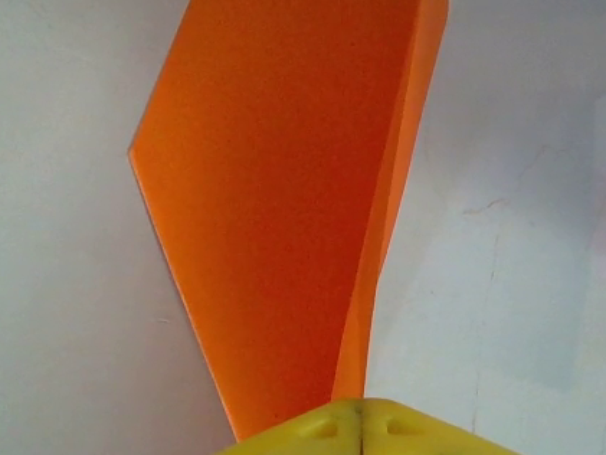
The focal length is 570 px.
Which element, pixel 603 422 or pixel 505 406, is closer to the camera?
pixel 505 406

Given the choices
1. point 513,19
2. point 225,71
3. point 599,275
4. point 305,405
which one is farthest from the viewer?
point 599,275

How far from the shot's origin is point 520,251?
0.28 metres

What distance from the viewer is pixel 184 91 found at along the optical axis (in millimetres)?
136

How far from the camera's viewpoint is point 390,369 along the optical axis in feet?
0.70

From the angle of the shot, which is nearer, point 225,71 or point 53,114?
point 53,114

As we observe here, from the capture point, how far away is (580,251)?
0.34 meters

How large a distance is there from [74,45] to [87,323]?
6.0 cm

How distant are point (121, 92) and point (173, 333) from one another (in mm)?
59

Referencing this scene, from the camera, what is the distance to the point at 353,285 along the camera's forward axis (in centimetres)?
17.8

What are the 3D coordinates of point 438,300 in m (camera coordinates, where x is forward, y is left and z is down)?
(0.231, -0.056, 0.030)

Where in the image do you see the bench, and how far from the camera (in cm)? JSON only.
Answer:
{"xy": [7, 89], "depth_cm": 11.3}

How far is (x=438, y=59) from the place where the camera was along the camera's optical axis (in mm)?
209

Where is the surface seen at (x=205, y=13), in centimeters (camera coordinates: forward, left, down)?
(13.8, 2.3, -5.2)

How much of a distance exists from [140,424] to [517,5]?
0.23 meters

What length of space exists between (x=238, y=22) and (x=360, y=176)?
0.196 feet

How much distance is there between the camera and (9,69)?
0.11m

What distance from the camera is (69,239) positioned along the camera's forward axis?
0.12 meters
